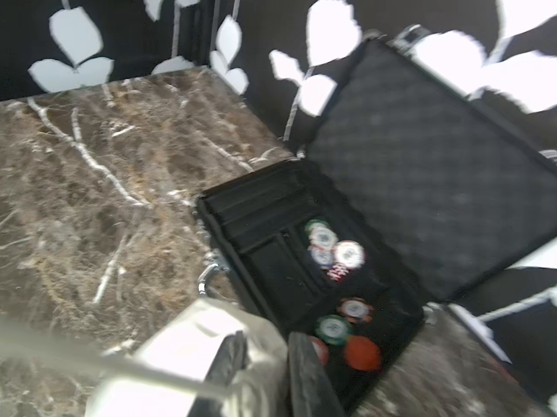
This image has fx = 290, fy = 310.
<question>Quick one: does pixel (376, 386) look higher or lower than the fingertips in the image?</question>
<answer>In the image, pixel (376, 386) appears lower than the fingertips.</answer>
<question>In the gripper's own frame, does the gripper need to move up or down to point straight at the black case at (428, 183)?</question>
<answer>It's down in the gripper's frame.</answer>
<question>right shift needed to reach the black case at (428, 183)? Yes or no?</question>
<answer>yes</answer>
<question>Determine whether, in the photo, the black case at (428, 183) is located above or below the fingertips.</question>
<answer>In the photo, the black case at (428, 183) is above the fingertips.</answer>
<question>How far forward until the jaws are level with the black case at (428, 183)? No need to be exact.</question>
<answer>Something like 26 centimetres.</answer>
